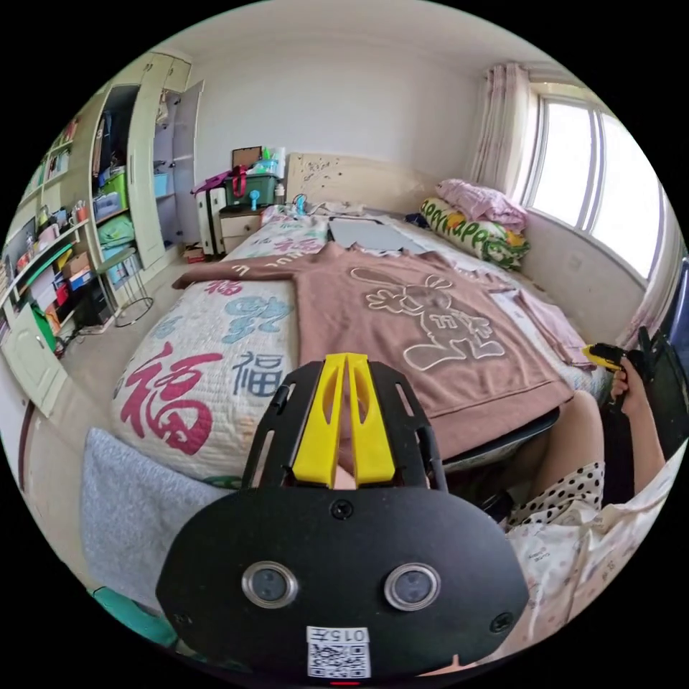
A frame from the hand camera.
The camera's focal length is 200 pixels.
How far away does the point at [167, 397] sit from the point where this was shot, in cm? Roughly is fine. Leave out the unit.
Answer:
30
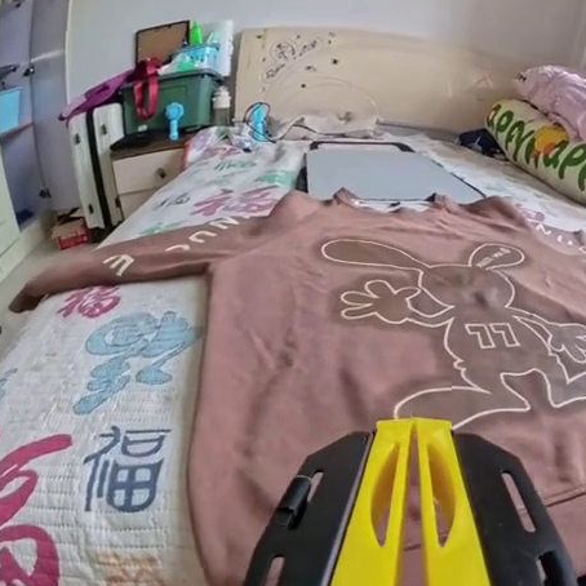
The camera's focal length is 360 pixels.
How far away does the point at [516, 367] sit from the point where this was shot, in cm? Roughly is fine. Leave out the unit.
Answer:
45
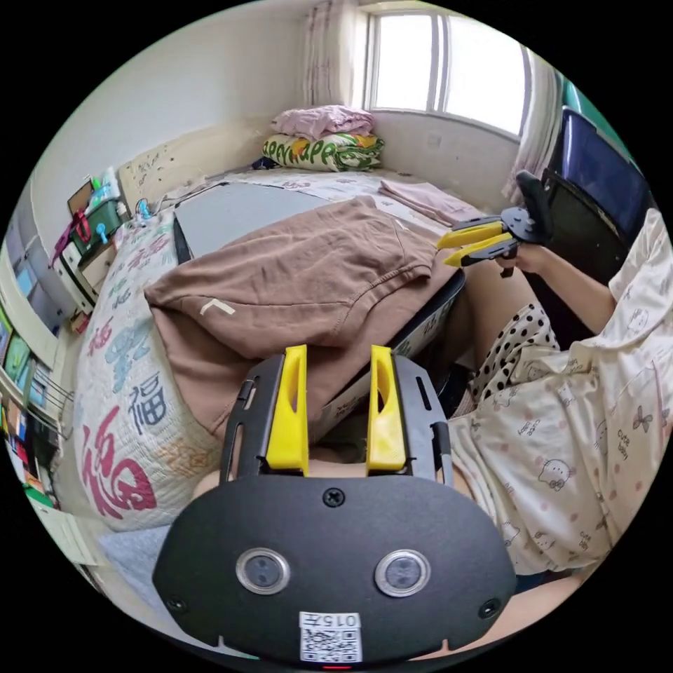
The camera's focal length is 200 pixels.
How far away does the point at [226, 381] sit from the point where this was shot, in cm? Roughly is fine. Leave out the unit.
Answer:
29
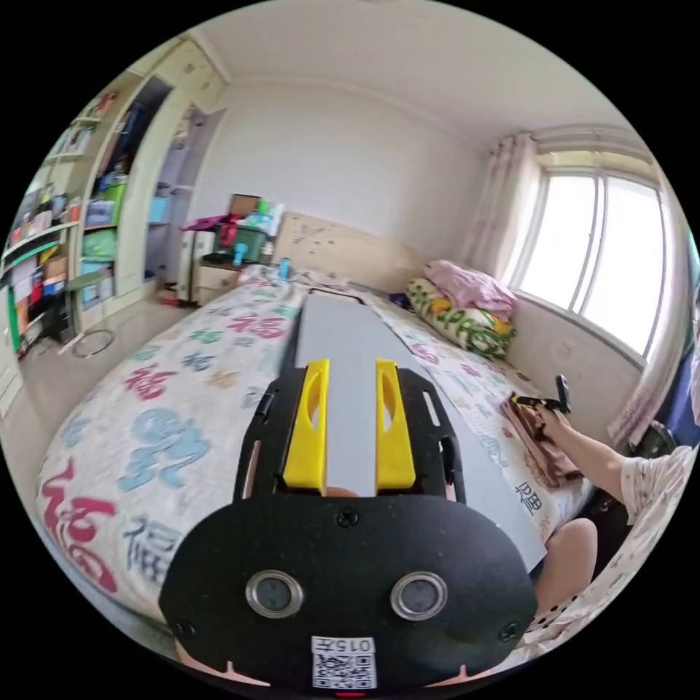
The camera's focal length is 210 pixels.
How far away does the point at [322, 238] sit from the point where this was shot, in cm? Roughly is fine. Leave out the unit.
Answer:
256
